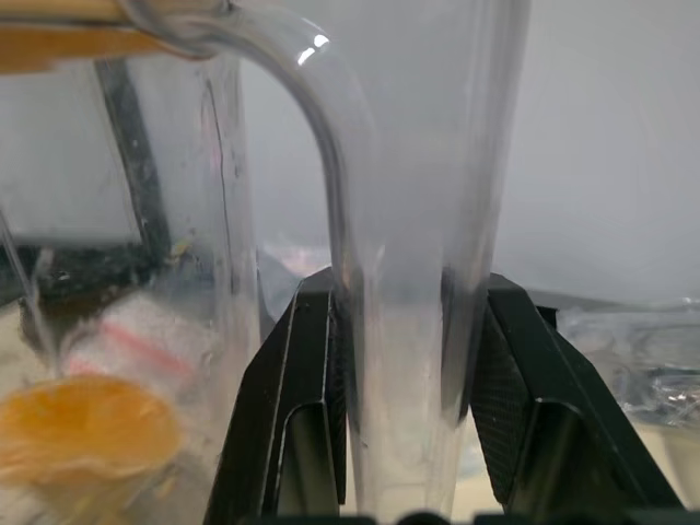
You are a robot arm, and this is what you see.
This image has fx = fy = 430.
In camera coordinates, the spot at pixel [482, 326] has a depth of 7.3 centimeters.
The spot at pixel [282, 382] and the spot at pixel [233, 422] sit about 0.9 centimeters from each other.
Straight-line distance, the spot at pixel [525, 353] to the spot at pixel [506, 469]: 1.9 centimeters.
